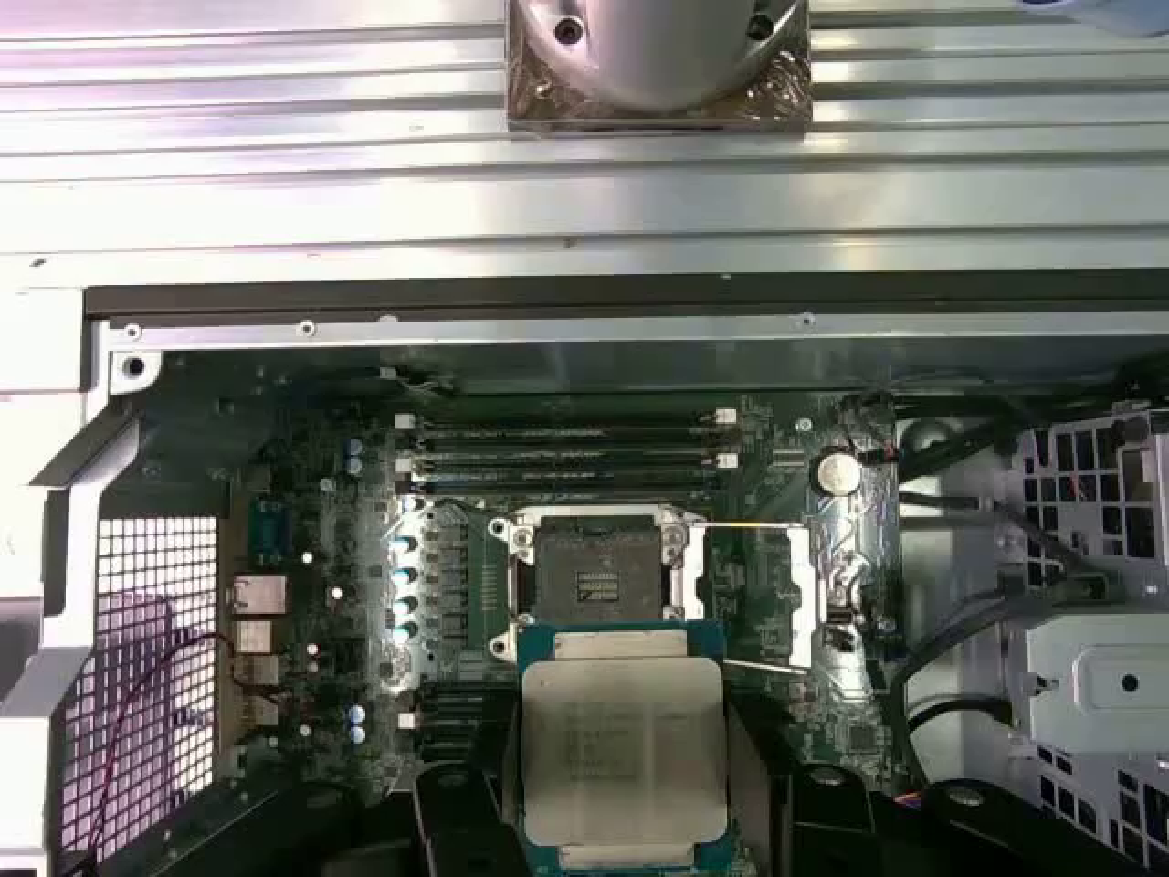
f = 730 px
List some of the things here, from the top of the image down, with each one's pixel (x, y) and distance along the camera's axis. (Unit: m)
- black RAM slot: [598, 419]; 0.346 m
- black RAM slot: [636, 435]; 0.345 m
- black RAM slot: [581, 444]; 0.345 m
- black RAM slot: [696, 455]; 0.343 m
- black RAM slot: [505, 468]; 0.346 m
- black RAM slot: [579, 474]; 0.344 m
- black RAM slot: [561, 492]; 0.344 m
- green computer motherboard: [375, 517]; 0.346 m
- black cable: [1051, 545]; 0.324 m
- metal CPU socket: [614, 576]; 0.336 m
- black RAM slot: [444, 689]; 0.337 m
- black cable: [1000, 709]; 0.340 m
- black RAM slot: [431, 735]; 0.332 m

